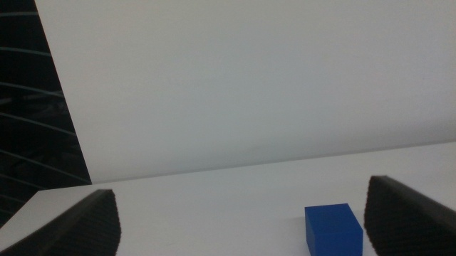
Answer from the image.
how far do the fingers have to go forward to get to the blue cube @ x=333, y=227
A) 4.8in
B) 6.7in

B

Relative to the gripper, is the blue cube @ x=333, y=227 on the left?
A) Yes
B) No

B

